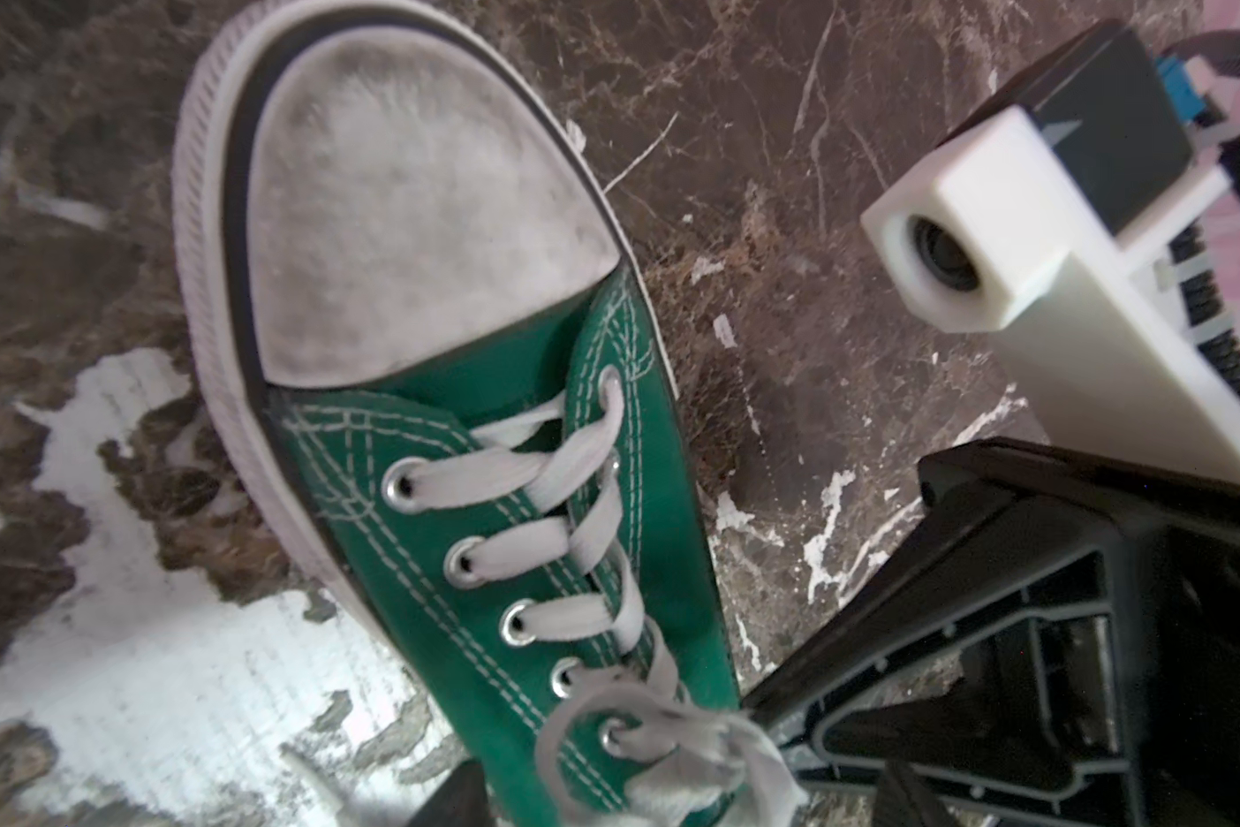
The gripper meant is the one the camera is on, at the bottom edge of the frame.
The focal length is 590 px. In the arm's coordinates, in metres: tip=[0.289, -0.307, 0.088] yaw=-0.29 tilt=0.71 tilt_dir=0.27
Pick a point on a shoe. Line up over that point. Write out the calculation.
Shoe: pixel (432, 366)
Spot straight below the gripper: (569, 705)
Offset right in the image ≈ -0.023 m
Offset up in the image ≈ 0.064 m
Image right, in the arm's axes = (cos(yaw), sin(yaw)) = (cos(-0.29), sin(-0.29)) = (0.958, -0.286)
Image up, in the arm's axes = (-sin(yaw), cos(yaw)) = (0.286, 0.958)
Move = offset right * image right + offset up * image up = -0.023 * (0.958, -0.286) + 0.064 * (0.286, 0.958) = (-0.004, 0.068) m
Target = tip + move = (0.289, -0.307) + (-0.004, 0.068) = (0.285, -0.239) m
Length of the move = sqrt((-0.004)^2 + 0.068^2) = 0.068 m
Already lined up (within 0.02 m)? 0.068 >= 0.02, so no
